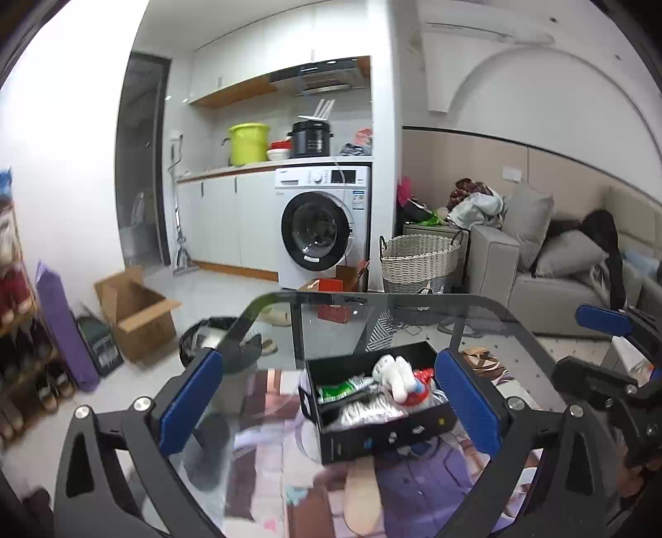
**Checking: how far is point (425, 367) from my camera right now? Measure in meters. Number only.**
0.337

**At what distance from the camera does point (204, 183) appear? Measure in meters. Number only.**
1.877

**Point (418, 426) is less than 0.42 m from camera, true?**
yes

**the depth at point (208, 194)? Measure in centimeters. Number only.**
189.7

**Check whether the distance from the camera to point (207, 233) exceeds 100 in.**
no

